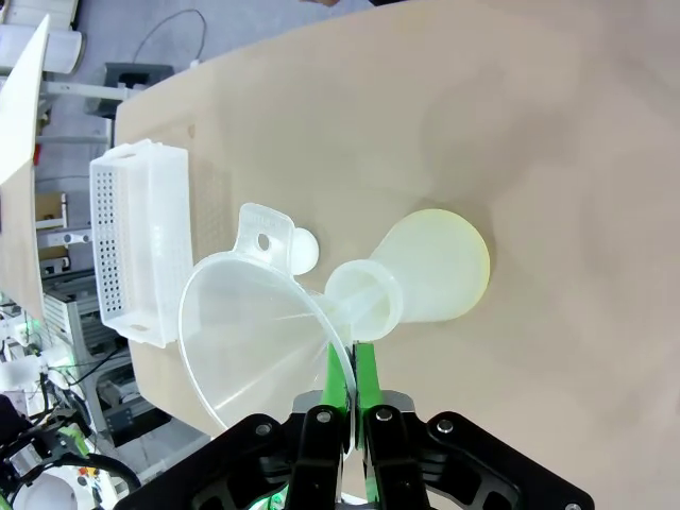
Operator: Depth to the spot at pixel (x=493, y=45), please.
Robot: It's roughly 29.6 cm from the lens.
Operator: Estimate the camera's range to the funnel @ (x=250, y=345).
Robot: Looks like 18.1 cm.
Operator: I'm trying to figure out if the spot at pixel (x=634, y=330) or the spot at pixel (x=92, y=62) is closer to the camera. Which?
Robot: the spot at pixel (x=634, y=330)
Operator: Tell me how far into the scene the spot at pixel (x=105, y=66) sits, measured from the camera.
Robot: Estimated at 148.8 cm.
